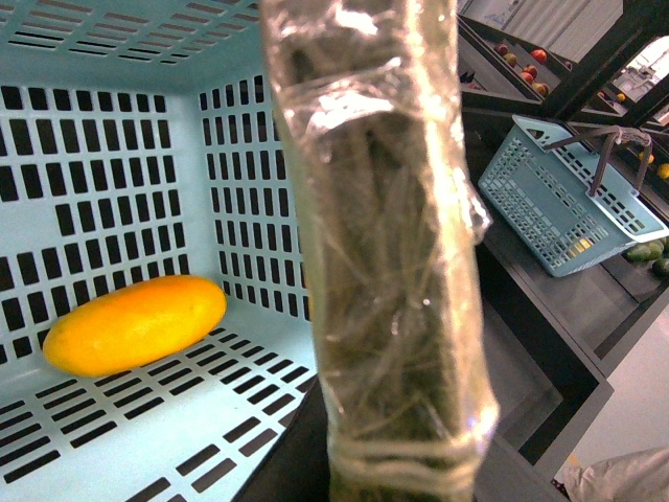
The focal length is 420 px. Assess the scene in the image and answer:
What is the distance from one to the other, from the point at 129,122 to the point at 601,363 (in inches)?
29.24

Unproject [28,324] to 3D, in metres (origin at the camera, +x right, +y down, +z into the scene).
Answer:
(-0.198, 0.044, 0.268)

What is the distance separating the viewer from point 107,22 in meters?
0.20

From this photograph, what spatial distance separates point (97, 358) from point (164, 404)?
0.06 m

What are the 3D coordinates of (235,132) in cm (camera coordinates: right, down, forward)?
(-7.1, -8.9, 29.9)

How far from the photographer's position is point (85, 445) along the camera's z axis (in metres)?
0.23

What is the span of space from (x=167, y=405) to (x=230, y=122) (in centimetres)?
19.5

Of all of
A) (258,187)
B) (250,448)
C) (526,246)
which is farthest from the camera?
(526,246)

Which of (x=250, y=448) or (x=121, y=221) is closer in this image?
(x=250, y=448)

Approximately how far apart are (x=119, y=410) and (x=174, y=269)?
0.396ft

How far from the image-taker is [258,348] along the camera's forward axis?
0.30 metres

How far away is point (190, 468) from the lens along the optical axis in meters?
0.21

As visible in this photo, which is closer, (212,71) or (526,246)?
(212,71)

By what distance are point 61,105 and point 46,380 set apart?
179 millimetres

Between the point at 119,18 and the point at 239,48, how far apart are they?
0.235ft

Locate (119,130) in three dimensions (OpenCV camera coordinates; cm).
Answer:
(-14.8, -8.7, 28.6)

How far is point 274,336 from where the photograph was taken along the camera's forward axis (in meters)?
0.30

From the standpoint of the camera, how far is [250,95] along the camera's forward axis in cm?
28.1

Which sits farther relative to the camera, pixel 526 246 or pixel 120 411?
pixel 526 246

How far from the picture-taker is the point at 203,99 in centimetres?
31.1

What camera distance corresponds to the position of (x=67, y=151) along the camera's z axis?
0.27m

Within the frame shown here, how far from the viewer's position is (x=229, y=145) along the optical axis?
1.007 ft

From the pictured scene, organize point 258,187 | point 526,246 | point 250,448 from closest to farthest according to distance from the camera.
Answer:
point 250,448, point 258,187, point 526,246
